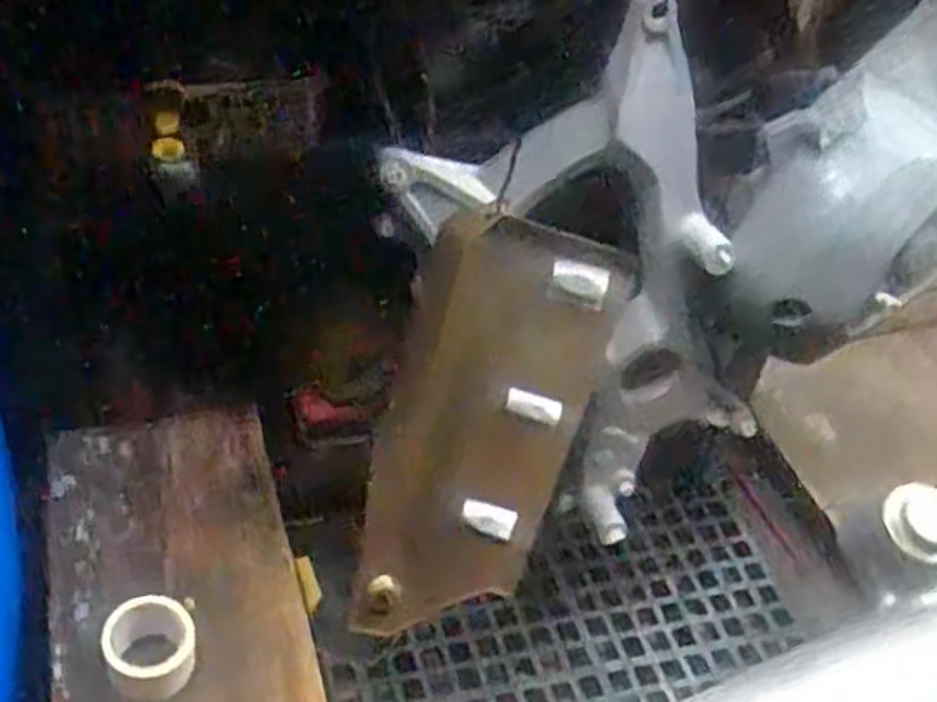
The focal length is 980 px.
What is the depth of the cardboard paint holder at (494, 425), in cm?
69.5
